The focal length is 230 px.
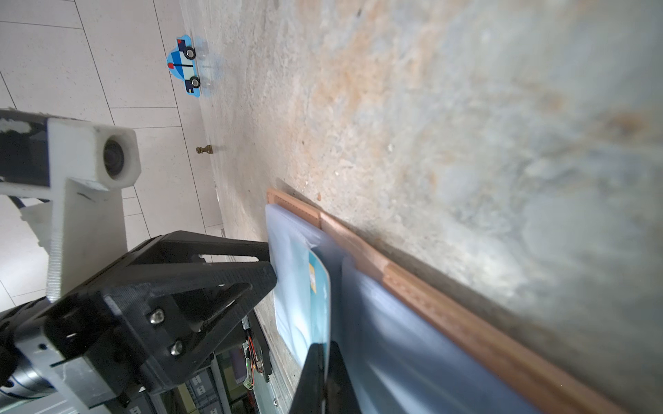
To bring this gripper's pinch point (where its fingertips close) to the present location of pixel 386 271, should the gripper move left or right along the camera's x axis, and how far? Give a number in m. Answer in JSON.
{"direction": "right", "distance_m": 0.021}

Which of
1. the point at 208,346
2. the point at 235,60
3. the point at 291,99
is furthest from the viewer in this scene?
the point at 235,60

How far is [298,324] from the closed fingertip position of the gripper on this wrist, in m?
0.038

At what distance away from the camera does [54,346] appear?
0.326 feet

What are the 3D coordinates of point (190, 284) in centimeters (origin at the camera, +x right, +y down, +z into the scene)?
(-6.8, 3.0, 12.3)

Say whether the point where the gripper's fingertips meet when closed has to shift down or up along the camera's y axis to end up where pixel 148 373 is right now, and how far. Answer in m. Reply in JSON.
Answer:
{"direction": "down", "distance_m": 0.024}

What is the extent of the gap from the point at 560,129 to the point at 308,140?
8.3 centimetres

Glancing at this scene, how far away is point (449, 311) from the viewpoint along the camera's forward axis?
5.4cm

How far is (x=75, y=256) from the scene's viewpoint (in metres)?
0.123

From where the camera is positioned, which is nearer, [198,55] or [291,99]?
[291,99]

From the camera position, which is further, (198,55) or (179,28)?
(179,28)

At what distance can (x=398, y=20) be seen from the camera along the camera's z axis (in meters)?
0.053

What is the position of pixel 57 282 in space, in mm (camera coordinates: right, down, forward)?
(-132, 27, 116)

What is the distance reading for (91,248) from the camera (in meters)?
0.133

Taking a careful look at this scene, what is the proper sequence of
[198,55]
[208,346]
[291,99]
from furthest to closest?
1. [198,55]
2. [208,346]
3. [291,99]

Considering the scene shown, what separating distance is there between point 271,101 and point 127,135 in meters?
0.090

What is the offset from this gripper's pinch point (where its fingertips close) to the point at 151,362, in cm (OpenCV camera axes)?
(-8.7, 1.7, 2.7)

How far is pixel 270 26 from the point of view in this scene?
0.370 feet

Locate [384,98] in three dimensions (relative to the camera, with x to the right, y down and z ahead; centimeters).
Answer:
(1.7, -3.0, 6.1)

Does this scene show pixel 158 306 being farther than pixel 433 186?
Yes

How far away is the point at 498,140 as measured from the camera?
0.041 m

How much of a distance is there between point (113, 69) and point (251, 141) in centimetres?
50.9

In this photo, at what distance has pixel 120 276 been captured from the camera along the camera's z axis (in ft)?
0.388

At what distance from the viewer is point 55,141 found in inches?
4.56

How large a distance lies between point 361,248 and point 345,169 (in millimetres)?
27

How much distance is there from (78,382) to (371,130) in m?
0.159

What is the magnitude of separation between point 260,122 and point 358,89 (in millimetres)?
105
